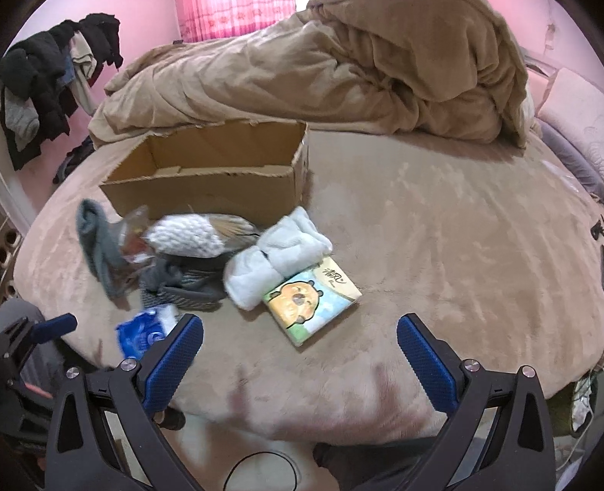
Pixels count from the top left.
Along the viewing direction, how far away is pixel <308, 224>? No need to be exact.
20 centimetres
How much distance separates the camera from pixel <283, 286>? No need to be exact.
18 centimetres
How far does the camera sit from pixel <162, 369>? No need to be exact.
7 centimetres
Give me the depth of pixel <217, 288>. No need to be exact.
20 centimetres
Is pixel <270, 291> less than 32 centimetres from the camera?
yes
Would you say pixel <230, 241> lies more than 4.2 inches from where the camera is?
yes
